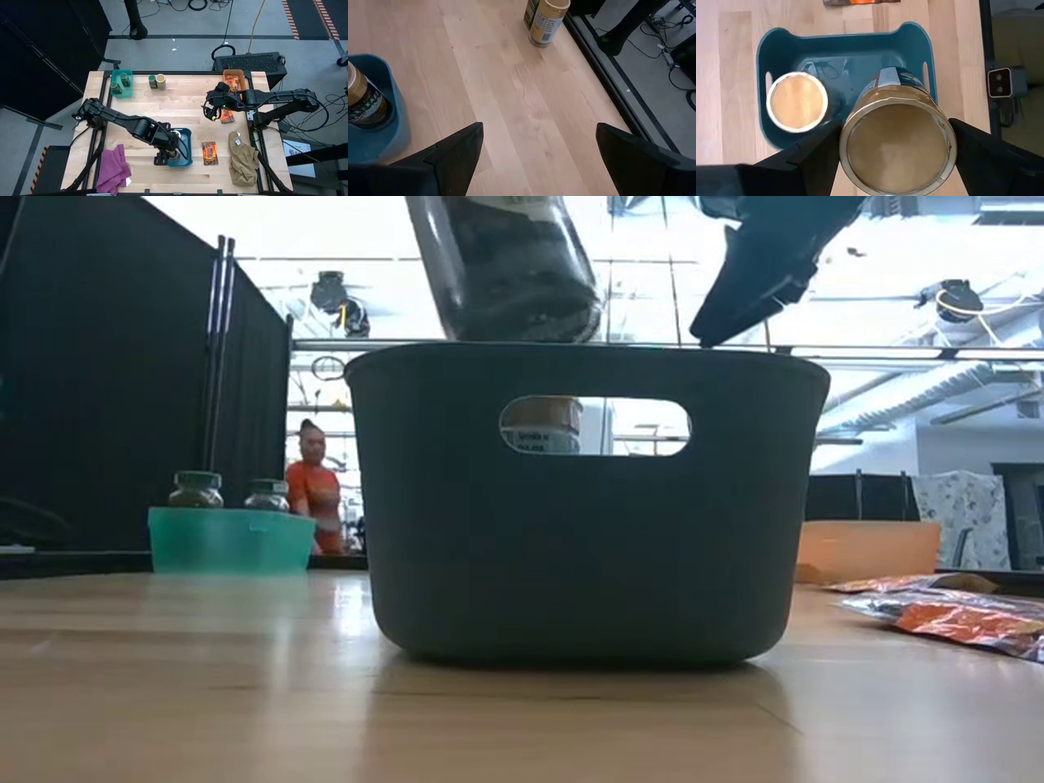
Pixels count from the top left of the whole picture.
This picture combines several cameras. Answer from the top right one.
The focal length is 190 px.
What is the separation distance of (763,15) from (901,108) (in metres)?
0.307

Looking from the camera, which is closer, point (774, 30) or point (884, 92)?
point (884, 92)

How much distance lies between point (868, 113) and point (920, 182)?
0.149 feet

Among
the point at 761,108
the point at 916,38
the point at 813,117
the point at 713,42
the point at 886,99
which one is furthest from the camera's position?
the point at 713,42

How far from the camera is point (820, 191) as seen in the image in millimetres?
75

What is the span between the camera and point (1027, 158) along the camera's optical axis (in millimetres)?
61

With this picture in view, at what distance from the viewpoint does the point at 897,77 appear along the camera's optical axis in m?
0.121

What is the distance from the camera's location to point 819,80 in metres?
0.189

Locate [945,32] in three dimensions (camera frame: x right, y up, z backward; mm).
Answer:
(128, 110, -316)

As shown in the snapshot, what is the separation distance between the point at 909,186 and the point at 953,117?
242 mm

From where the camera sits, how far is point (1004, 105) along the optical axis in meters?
0.306

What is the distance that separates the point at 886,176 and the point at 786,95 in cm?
13.2

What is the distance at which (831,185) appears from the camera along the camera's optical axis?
88 mm

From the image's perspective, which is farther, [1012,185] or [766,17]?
[766,17]

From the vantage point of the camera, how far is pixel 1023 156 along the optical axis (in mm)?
62

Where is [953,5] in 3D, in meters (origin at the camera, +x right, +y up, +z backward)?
(0.144, 0.160, -0.322)

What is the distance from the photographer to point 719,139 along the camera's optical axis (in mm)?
286

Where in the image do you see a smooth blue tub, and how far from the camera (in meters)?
(780, 48), 0.241 meters
